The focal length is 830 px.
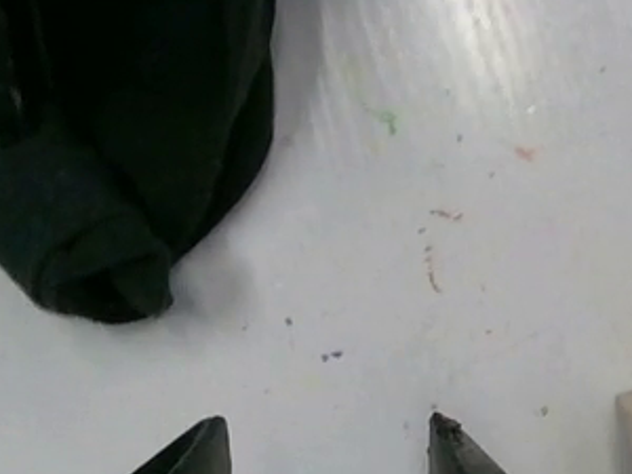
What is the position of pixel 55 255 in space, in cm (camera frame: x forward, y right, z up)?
(21.1, -6.5, -0.5)

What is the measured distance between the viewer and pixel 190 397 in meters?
0.248

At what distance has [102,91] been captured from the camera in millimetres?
239

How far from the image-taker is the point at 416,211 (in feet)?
0.779

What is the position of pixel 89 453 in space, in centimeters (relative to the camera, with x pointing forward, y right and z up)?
(25.2, -7.0, -6.7)

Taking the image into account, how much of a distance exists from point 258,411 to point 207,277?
43mm

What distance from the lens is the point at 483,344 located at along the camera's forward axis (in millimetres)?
235

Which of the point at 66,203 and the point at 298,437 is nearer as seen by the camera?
the point at 66,203

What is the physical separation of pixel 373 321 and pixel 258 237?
1.64 inches

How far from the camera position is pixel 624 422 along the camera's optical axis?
22.6 cm

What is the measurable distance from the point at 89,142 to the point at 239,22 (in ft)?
0.171

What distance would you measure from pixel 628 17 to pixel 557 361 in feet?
0.314

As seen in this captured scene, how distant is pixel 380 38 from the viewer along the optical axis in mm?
239

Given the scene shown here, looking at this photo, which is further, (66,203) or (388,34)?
(388,34)

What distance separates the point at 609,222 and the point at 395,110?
0.068 metres

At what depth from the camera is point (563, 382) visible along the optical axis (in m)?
0.231

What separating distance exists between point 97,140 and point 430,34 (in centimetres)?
9.7

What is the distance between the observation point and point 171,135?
23.5 cm

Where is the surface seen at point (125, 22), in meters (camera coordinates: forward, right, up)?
(0.238, -0.052, 0.058)

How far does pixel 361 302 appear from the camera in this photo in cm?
24.0
